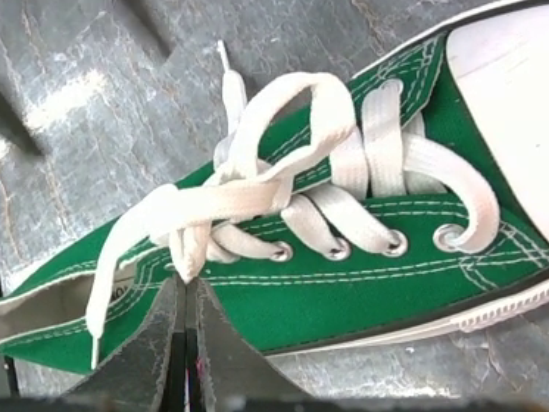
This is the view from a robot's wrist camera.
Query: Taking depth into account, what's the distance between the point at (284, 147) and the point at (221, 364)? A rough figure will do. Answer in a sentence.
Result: Measured point to point, the point at (284, 147) and the point at (221, 364) are 0.11 meters apart.
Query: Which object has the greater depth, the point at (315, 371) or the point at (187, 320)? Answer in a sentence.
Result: Of the two, the point at (315, 371) and the point at (187, 320), the farther is the point at (315, 371).
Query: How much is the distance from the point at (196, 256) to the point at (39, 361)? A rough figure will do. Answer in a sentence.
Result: Measured point to point, the point at (196, 256) and the point at (39, 361) are 0.12 meters apart.
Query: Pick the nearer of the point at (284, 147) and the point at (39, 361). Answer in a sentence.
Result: Of the point at (284, 147) and the point at (39, 361), the one in front from the camera's view is the point at (284, 147).
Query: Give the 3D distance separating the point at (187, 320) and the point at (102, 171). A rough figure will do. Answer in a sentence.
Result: The segment joining the point at (187, 320) and the point at (102, 171) has a length of 0.20 meters.
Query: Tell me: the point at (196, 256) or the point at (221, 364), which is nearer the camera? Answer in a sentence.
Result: The point at (196, 256) and the point at (221, 364) differ in depth, and the closer of them is the point at (221, 364).
